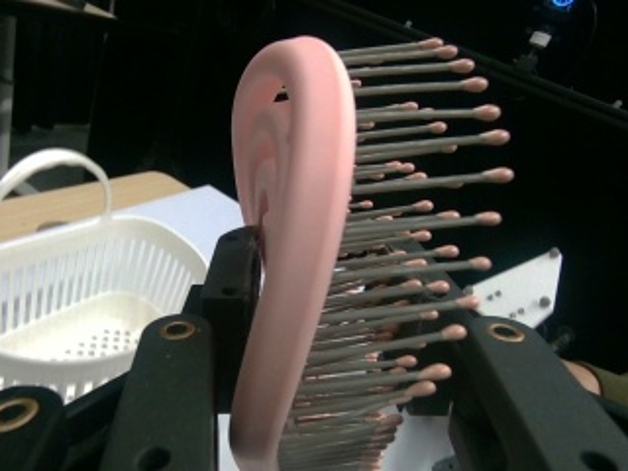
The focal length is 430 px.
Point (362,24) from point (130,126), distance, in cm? 91.1
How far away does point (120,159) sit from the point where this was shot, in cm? 160.2
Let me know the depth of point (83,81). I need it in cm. 214.9
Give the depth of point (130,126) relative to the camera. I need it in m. 1.554
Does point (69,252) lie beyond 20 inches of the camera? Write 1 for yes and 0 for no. 0
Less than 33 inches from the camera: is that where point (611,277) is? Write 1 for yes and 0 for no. 0
